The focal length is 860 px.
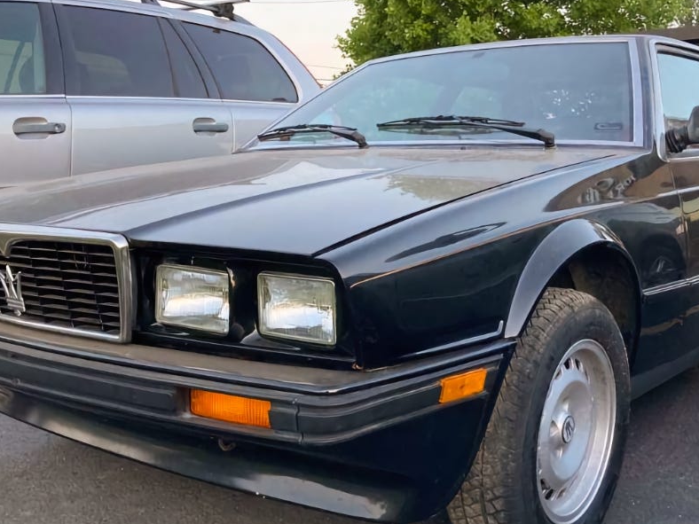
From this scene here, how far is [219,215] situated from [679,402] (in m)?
2.44

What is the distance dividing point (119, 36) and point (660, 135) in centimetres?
328

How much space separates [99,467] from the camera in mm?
2793

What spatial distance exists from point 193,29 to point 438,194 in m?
3.79

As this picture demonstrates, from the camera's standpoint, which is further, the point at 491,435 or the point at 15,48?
the point at 15,48

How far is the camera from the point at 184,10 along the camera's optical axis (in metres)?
5.58

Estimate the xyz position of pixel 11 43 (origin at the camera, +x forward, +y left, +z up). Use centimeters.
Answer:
(447, 175, 113)

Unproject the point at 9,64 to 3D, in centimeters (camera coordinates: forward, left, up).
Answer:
(442, 174, 101)

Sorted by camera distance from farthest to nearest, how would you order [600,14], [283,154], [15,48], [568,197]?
[600,14] > [15,48] > [283,154] > [568,197]

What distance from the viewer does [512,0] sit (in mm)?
24508

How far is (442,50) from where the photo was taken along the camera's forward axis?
3538 mm

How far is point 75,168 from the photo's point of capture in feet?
14.7

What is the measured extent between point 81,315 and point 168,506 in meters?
0.76

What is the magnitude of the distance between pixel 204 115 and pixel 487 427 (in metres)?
3.66

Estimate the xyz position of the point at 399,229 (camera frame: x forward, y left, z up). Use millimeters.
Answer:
(1835, -107, 70)

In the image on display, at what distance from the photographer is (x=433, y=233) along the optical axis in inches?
73.5

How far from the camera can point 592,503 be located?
230 cm

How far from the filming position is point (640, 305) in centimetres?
252

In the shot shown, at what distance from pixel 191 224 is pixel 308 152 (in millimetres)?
1161

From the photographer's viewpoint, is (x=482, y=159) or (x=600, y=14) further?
(x=600, y=14)

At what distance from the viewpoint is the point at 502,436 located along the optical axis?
1931 millimetres

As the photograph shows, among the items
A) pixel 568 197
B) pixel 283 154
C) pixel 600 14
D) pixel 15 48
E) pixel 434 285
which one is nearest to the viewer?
pixel 434 285

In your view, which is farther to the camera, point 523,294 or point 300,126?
point 300,126
